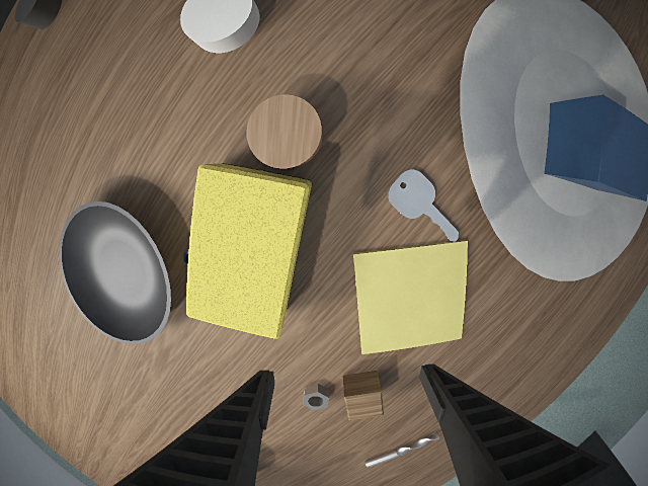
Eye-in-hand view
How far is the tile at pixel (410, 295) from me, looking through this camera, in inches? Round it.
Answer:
8 inches
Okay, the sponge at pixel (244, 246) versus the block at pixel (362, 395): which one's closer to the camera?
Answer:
The sponge
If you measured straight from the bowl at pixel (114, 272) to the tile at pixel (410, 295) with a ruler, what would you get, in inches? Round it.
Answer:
9 inches
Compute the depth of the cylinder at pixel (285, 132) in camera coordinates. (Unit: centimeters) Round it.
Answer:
14 centimeters
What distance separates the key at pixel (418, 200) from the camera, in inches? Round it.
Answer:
7 inches
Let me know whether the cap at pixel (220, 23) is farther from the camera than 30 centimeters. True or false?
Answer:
False
